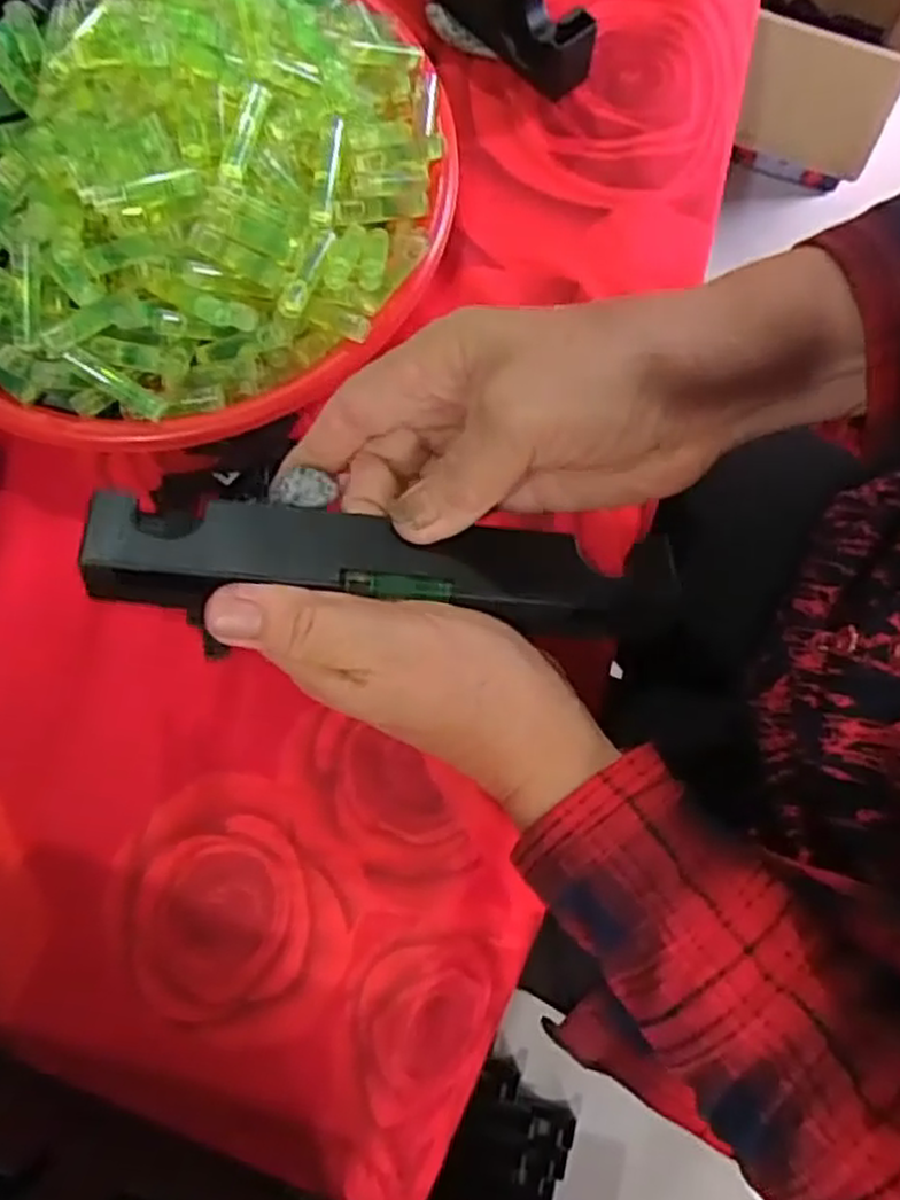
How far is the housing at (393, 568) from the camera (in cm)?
29.1
